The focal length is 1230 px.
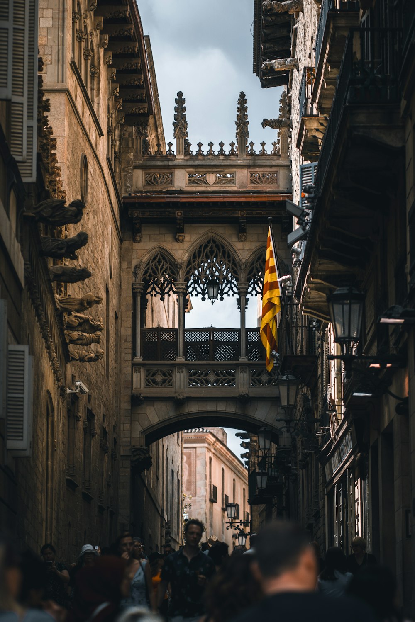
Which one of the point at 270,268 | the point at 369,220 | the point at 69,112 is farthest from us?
the point at 270,268

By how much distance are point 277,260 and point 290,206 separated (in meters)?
8.65

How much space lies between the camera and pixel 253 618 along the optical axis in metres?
3.71

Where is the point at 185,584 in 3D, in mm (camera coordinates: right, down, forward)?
(-179, 2201, 9875)

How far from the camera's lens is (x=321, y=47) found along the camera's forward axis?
19.8m

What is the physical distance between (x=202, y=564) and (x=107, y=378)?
2062 centimetres

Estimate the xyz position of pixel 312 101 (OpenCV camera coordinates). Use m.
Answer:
(2.03, -4.05, 23.69)

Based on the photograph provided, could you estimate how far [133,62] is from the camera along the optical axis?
33594 millimetres

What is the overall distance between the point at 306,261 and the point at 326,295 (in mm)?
1364

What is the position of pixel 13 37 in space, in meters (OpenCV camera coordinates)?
(-2.12, -3.00, 13.47)

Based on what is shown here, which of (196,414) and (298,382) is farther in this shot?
(196,414)

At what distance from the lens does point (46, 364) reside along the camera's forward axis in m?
18.8

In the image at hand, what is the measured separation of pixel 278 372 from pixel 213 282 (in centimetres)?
486

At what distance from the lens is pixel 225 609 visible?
18.6ft

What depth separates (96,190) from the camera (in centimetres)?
2836

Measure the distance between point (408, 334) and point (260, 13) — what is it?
2504 cm

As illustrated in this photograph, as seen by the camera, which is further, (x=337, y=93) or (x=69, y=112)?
(x=69, y=112)

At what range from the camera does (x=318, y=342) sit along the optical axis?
26062mm

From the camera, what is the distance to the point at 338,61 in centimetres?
1916

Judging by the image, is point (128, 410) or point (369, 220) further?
point (128, 410)

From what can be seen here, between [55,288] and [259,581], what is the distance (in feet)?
51.9

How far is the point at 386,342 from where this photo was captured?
14742 millimetres

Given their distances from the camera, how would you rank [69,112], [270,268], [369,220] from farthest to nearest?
[270,268] → [69,112] → [369,220]
